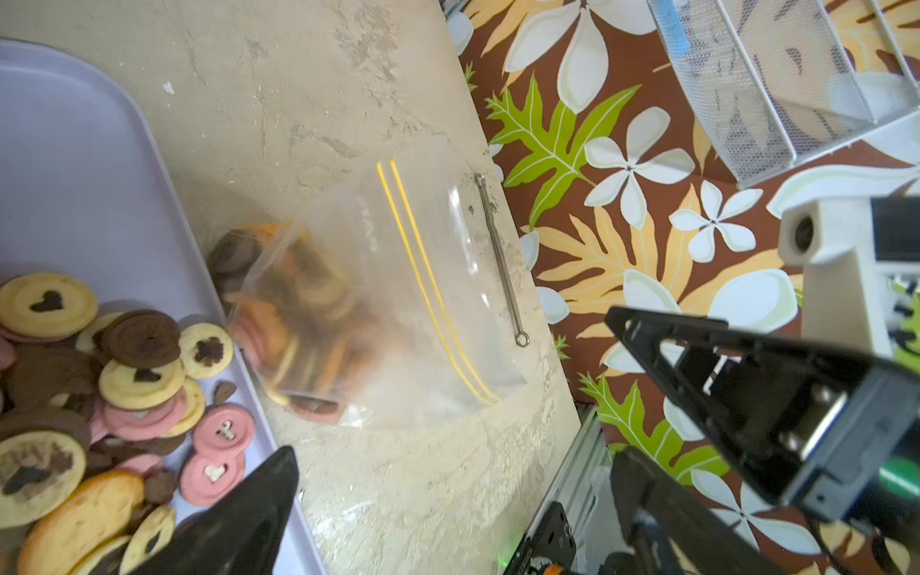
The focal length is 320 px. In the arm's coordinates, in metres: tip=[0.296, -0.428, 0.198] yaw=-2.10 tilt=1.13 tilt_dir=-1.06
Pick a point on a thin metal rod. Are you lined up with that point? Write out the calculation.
Thin metal rod: at (522, 338)
Where the gripper would land if it went straight down: (256, 452)
Gap right in the image: about 0.318 m
Gap up in the image: about 0.133 m
Image right, in the arm's axes = (cos(yaw), sin(yaw)) = (cos(-2.10), sin(-2.10)) = (-0.505, -0.863)
Image up, in the arm's axes = (-sin(yaw), cos(yaw)) = (0.863, -0.505)
Move = gap right * image right + gap up * image up = 0.318 * (-0.505, -0.863) + 0.133 * (0.863, -0.505) = (-0.046, -0.342) m
Target = tip + move = (0.296, -0.428) + (-0.046, -0.342) = (0.250, -0.770) m
Length of the move = sqrt((-0.046)^2 + (-0.342)^2) = 0.345 m
Lined up (within 0.02 m)? 0.345 >= 0.02, so no
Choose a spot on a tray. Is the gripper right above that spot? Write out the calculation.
Tray: at (94, 222)
Where the gripper would land if it went straight down: (256, 452)
Gap right in the image: about -0.108 m
Gap up in the image: about 0.109 m
Image right, in the arm's axes = (cos(yaw), sin(yaw)) = (cos(-2.10), sin(-2.10)) = (-0.505, -0.863)
Image up, in the arm's axes = (-sin(yaw), cos(yaw)) = (0.863, -0.505)
Move = gap right * image right + gap up * image up = -0.108 * (-0.505, -0.863) + 0.109 * (0.863, -0.505) = (0.149, 0.038) m
Target = tip + move = (0.296, -0.428) + (0.149, 0.038) = (0.445, -0.390) m
Length of the move = sqrt(0.149^2 + 0.038^2) = 0.154 m
Lined up (within 0.02 m)? 0.154 >= 0.02, so no
